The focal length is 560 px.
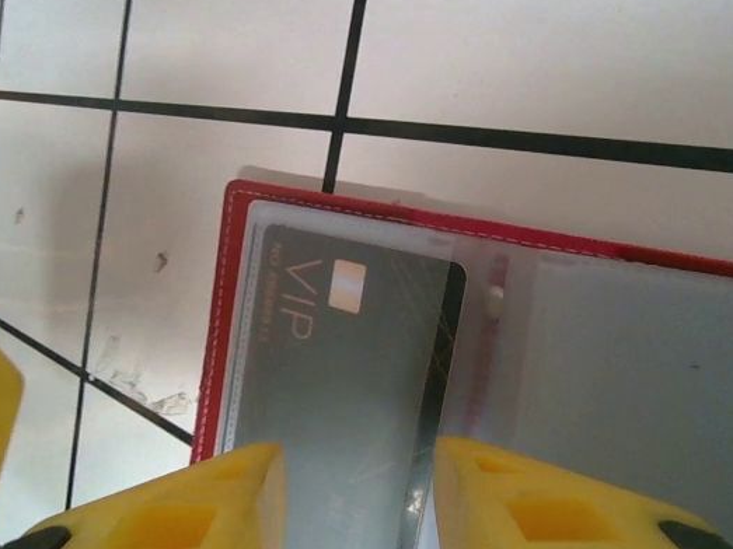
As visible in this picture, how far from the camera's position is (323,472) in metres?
0.131

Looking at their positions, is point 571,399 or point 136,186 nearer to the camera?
point 571,399

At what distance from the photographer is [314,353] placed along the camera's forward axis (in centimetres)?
13.1

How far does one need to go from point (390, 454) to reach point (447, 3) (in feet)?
0.328

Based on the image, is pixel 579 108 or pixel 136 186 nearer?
pixel 579 108

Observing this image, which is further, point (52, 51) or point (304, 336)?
point (52, 51)

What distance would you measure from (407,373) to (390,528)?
36 millimetres

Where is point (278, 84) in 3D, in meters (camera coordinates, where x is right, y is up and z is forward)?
(-0.024, 0.052, 0.149)

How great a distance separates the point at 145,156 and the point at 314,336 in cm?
9.7

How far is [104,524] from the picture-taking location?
0.212 ft

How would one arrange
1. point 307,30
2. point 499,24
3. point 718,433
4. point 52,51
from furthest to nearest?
point 52,51
point 307,30
point 499,24
point 718,433

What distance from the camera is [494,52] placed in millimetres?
116

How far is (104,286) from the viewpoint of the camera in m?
0.195

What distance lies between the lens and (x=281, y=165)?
149 millimetres

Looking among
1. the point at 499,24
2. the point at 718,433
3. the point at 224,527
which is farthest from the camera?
the point at 499,24

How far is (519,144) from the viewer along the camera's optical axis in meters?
0.114

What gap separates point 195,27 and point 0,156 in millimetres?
135

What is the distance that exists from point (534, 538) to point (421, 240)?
62 mm

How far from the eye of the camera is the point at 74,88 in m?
0.205

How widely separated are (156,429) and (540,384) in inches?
5.03

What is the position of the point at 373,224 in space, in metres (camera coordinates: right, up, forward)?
(0.001, 0.011, 0.125)

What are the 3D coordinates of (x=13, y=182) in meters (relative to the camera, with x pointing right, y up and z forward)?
(-0.154, 0.040, 0.234)

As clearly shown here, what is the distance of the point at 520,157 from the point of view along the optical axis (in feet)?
0.372
